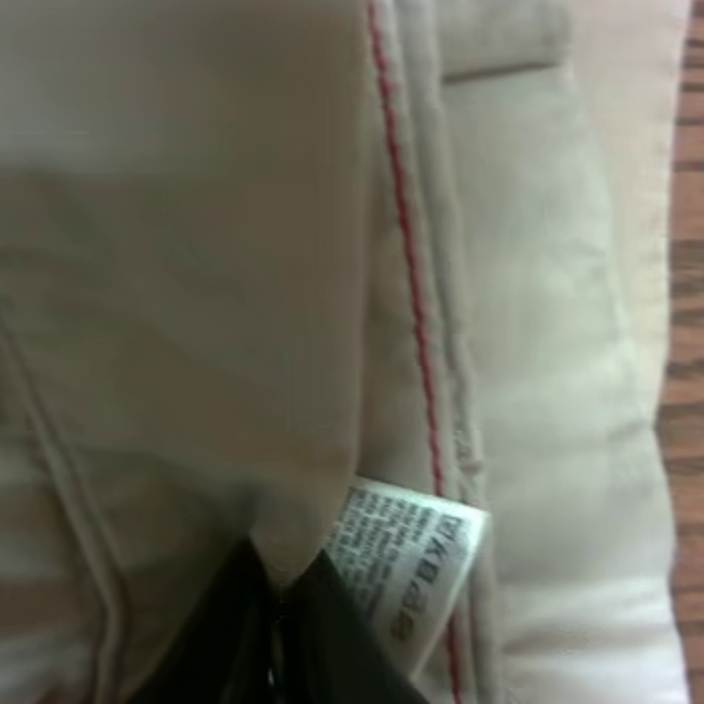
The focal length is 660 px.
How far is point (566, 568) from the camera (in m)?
0.102
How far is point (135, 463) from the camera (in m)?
0.097
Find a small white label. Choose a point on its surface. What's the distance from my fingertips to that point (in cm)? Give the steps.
Where the fingertips would meet: pixel (276, 579), depth ≈ 9.5 cm
Small white label: pixel (407, 536), depth ≈ 9.4 cm
Ahead = object depth - fingertip depth = 9.4 - 9.5 = -0.1 cm
Right of the fingertips ≈ 1.9 cm
Down from the fingertips ≈ -0.6 cm
Total distance = sqrt(ahead^2 + right^2 + down^2) = sqrt((-0.1)^2 + 1.9^2 + (-0.6)^2) = 2.0 cm
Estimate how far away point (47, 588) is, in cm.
10.0
